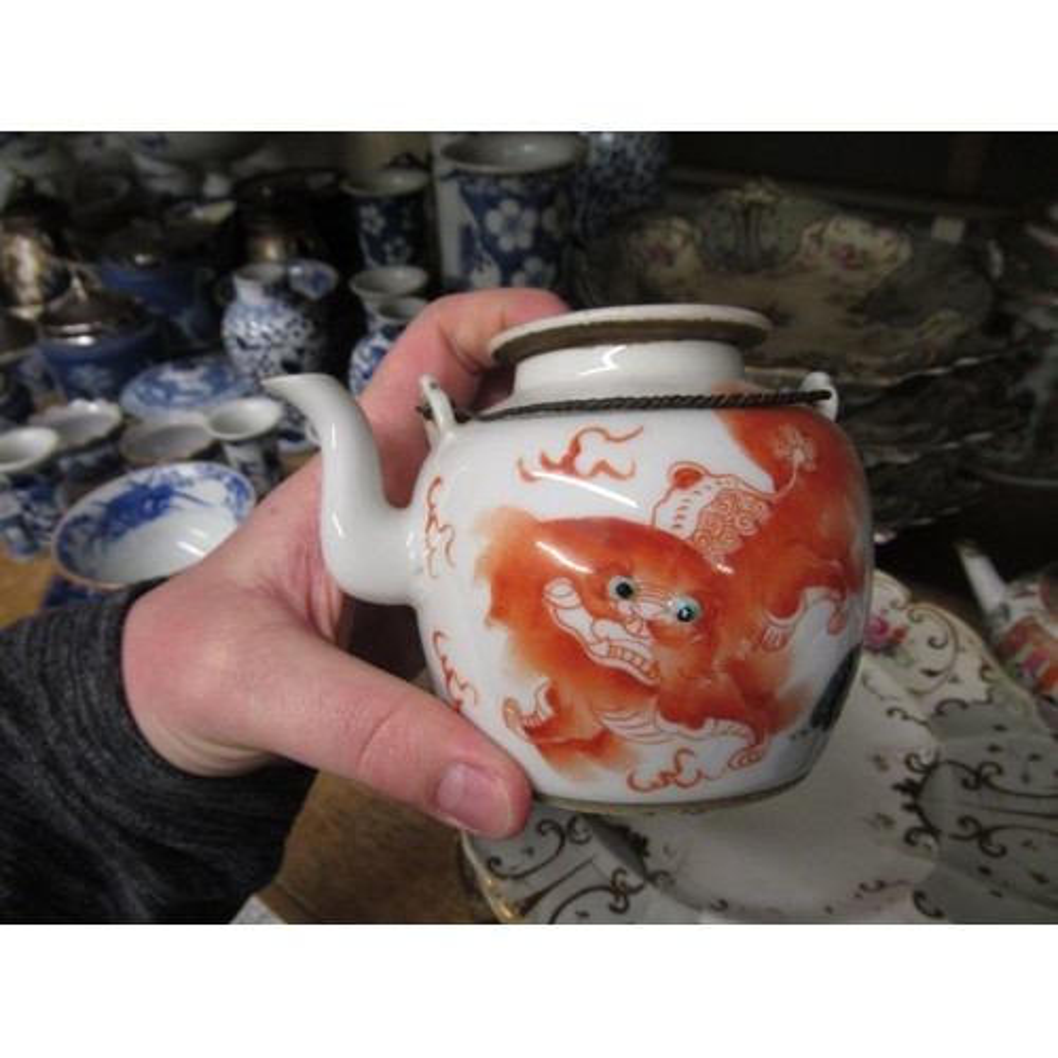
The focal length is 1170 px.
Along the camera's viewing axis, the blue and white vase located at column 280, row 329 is 648 millimeters out.
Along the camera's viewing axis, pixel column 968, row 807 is 430 millimeters out.
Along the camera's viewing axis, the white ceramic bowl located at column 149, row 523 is 595 millimeters out.
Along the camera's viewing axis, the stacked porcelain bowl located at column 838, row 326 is 568 millimeters out.
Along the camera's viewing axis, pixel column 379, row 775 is 363 millimeters out.
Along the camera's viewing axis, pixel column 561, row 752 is 351 millimeters out.
